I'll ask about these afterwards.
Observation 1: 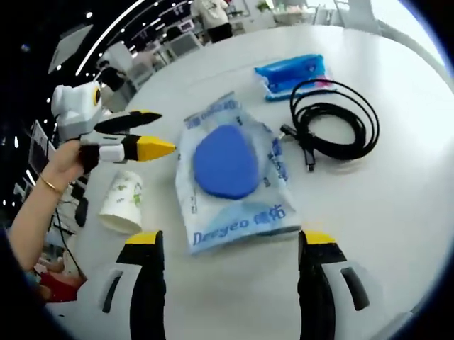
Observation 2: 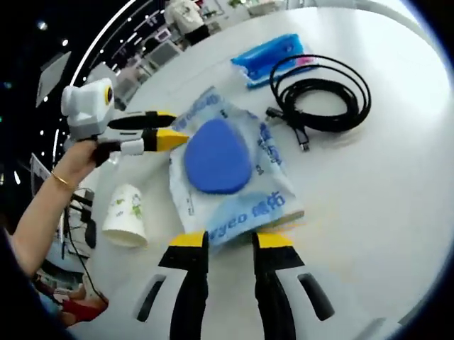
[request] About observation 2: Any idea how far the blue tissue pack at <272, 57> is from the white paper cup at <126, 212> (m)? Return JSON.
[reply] {"result_m": 0.317}
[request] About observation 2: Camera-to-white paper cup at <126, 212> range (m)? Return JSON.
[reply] {"result_m": 0.156}
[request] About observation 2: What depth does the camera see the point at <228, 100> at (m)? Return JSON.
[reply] {"result_m": 0.200}
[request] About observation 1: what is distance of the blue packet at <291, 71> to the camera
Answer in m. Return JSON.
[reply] {"result_m": 0.199}
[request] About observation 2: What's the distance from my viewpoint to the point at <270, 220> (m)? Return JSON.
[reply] {"result_m": 0.099}
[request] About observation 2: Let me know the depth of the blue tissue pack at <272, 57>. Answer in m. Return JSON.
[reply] {"result_m": 0.191}
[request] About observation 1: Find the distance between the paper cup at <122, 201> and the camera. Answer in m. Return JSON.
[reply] {"result_m": 0.153}
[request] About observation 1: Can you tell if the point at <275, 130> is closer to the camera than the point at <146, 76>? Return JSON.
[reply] {"result": true}
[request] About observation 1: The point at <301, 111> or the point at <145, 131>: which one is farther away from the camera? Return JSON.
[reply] {"result": "point at <145, 131>"}
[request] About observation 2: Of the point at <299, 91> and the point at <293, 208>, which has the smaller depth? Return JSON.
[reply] {"result": "point at <293, 208>"}
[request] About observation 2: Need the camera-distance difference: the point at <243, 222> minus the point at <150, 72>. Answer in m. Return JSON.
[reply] {"result_m": -2.443}
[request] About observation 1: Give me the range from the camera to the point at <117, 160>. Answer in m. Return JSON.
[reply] {"result_m": 0.117}
